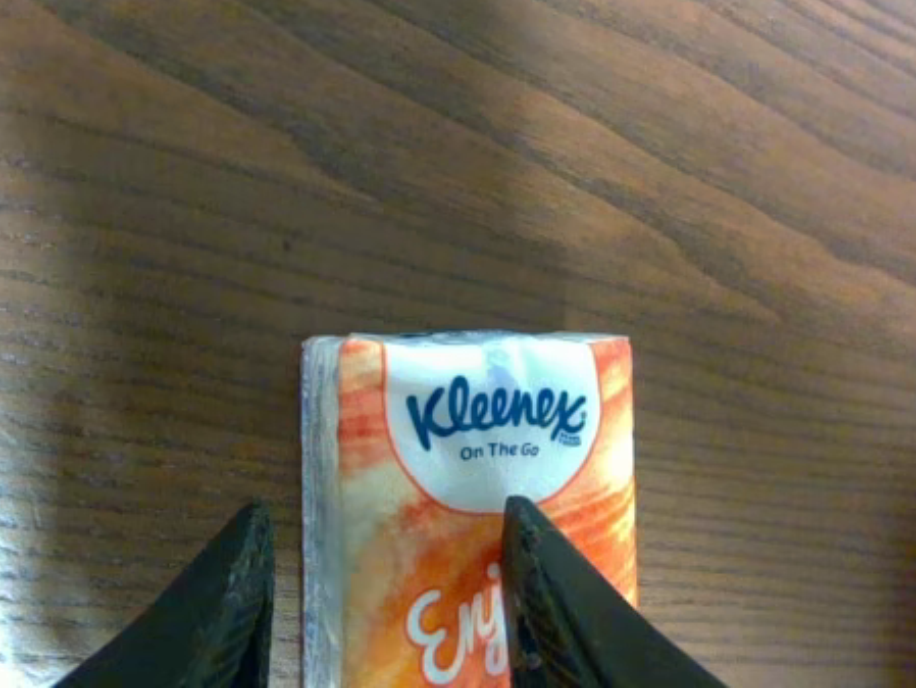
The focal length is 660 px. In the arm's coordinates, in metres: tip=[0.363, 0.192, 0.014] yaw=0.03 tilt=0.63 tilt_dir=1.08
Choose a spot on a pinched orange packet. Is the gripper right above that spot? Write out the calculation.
Pinched orange packet: at (458, 421)
Spot straight below the gripper: (376, 560)
Gap right in the picture ~ 0.009 m
Gap up in the picture ~ 0.020 m
Picture right, in the arm's axes = (cos(yaw), sin(yaw)) = (cos(0.03), sin(0.03)) = (1.000, 0.030)
Picture up, in the arm's axes = (-sin(yaw), cos(yaw)) = (-0.030, 1.000)
Move = gap right * picture right + gap up * picture up = 0.009 * (1.000, 0.030) + 0.020 * (-0.030, 1.000) = (0.008, 0.020) m
Target = tip + move = (0.363, 0.192) + (0.008, 0.020) = (0.371, 0.212) m
Length of the move = sqrt(0.008**2 + 0.020**2) = 0.022 m
Lined up (within 0.02 m)? 0.022 >= 0.02, so no
